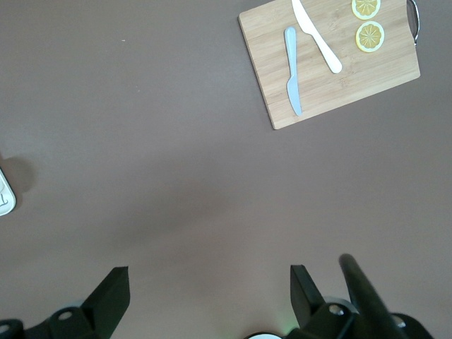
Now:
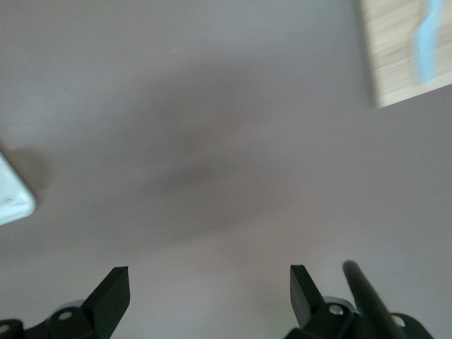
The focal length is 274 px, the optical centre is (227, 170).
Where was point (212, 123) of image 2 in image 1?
[163, 140]
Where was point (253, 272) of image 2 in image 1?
[196, 266]
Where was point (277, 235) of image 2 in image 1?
[214, 230]
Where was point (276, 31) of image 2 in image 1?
[204, 81]
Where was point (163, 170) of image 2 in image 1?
[125, 175]
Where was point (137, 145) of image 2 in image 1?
[106, 156]
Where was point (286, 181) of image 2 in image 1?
[217, 183]
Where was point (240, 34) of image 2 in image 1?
[181, 81]
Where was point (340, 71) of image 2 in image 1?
[246, 106]
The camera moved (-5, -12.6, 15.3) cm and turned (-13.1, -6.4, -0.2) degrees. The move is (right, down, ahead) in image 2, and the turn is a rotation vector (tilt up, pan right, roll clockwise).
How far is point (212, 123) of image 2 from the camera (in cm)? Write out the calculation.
In image 1: (163, 140)
Lens distortion: small
With the camera's turn undone = (163, 140) rotated by (13.1, 6.4, 0.2) degrees = (192, 75)
Shift in y = 75 − 123 = -48 px
Pixels from centre = 75 − 170 = -95 px
Depth = (focal length × move down − pixels from centre × move ahead) / shift = (274 × (-12.6) − (-95) × 15.3) / (-48) = (-3452.4 − (-1453.5)) / (-48) = -1998.9 / (-48) = 41.6 cm
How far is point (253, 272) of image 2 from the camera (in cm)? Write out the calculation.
In image 1: (196, 266)
Lens distortion: small
With the camera's turn undone = (196, 266) rotated by (13.1, 6.4, 0.2) degrees = (227, 199)
Shift in y = 199 − 272 = -73 px
Pixels from centre = 199 − 170 = 29 px
Depth = (focal length × move down − pixels from centre × move ahead) / shift = (274 × (-12.6) − 29 × 15.3) / (-73) = (-3452.4 − 443.7) / (-73) = -3896.1 / (-73) = 53.4 cm
